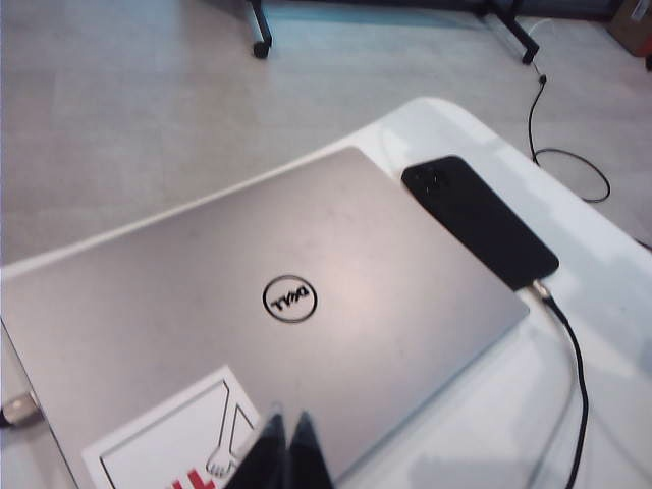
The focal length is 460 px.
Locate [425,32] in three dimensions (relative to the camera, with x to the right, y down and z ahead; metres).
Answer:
(0.442, -1.043, 2.266)

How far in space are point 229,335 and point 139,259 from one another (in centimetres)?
9.0

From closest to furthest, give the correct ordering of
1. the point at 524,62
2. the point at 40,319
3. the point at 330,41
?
the point at 40,319 → the point at 330,41 → the point at 524,62

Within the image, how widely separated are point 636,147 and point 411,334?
81.21 inches

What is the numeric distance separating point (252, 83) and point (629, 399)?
164.5 centimetres

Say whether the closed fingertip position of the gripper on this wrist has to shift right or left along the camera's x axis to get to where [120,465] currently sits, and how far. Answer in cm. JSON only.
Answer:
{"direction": "left", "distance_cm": 10.7}

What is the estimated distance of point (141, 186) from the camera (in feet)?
4.310

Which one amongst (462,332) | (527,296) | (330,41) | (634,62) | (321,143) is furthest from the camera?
(634,62)

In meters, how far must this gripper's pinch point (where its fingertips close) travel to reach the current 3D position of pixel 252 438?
0.199

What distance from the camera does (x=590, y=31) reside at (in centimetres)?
267.3

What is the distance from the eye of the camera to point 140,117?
1498 mm

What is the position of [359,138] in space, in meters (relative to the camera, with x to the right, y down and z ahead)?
(0.027, -0.119, 0.509)

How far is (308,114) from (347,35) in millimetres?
665

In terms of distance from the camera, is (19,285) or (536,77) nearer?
(19,285)

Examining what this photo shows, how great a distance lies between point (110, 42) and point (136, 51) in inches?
4.15

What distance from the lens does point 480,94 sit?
198.8cm

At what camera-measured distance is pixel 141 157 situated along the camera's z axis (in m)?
1.388

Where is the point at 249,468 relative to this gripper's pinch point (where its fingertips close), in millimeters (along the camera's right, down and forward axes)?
(-5, 0, -15)

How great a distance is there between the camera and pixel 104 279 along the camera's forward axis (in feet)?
1.052

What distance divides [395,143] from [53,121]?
1.311 m

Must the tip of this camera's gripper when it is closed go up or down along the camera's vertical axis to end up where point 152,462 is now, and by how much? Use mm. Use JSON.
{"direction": "down", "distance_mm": 82}

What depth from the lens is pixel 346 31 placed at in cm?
212.7

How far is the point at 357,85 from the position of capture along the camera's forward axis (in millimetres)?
1857

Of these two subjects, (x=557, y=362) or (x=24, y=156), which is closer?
(x=557, y=362)

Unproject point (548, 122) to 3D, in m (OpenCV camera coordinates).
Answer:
(0.892, -0.514, 1.940)

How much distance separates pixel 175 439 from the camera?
267 mm

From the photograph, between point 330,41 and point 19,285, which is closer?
point 19,285
